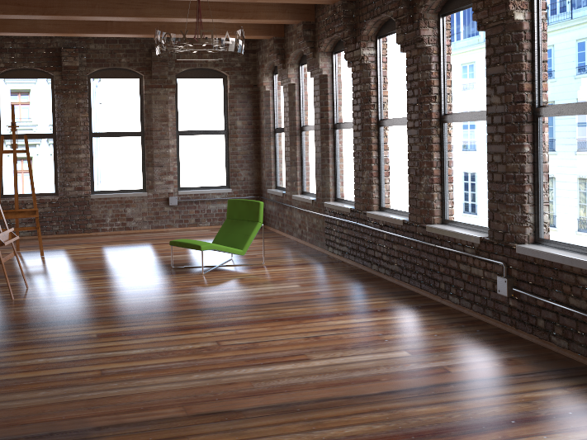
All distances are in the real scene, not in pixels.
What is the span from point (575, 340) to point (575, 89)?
1740 millimetres

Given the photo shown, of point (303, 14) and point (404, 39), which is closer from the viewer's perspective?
point (404, 39)

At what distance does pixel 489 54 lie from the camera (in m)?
5.83

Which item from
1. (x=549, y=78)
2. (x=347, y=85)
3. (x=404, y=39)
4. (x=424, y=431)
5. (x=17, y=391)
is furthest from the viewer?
(x=347, y=85)

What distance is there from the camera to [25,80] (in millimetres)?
11984

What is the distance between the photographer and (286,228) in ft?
38.3

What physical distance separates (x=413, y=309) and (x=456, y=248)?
665 mm

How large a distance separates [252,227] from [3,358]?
13.4ft

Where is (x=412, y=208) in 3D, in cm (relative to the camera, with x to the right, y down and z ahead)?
(118, -12, 733)

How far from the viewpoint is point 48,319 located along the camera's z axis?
21.2 feet

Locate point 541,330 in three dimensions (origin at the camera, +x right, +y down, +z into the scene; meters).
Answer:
(1.80, 0.80, 5.45)

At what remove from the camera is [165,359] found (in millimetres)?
5246

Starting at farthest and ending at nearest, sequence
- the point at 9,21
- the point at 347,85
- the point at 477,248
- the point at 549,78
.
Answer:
the point at 9,21 > the point at 347,85 > the point at 477,248 > the point at 549,78

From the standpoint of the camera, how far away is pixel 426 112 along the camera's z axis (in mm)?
7009

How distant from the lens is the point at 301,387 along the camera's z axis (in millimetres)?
4620

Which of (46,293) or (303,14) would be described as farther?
(303,14)

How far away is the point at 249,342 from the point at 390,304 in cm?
171

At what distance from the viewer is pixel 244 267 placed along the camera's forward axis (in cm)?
896

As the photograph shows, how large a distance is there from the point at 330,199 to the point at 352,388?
5.45 meters

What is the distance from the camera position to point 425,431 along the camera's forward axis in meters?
3.92

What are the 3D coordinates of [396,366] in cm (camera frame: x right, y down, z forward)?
(69, 97, 501)

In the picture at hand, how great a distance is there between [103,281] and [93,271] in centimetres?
71

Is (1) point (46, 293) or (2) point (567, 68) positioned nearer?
(2) point (567, 68)
